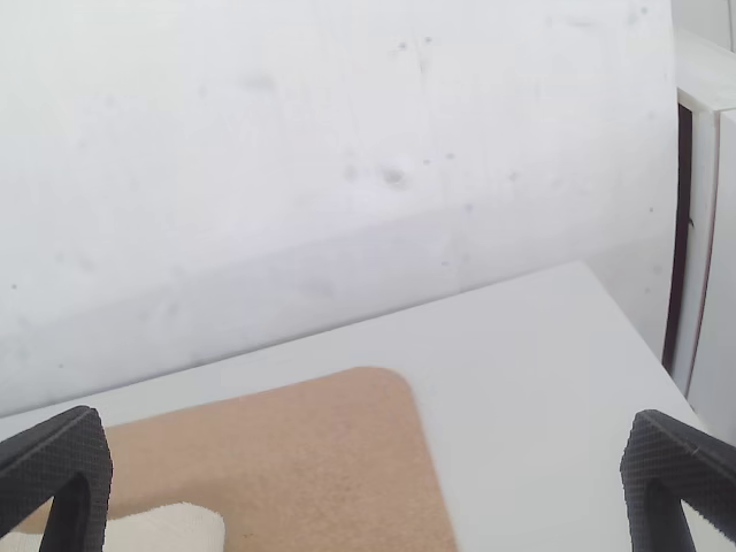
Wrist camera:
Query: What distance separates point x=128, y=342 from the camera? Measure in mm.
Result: Its depth is about 833 millimetres.
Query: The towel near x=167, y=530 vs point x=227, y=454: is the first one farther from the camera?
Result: no
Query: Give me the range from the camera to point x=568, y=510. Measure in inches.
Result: Depth: 13.8 inches.
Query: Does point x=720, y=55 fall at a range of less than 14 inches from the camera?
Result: no
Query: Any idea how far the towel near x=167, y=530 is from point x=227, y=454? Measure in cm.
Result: The distance is about 10.5 centimetres.
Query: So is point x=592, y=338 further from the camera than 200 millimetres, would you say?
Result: yes
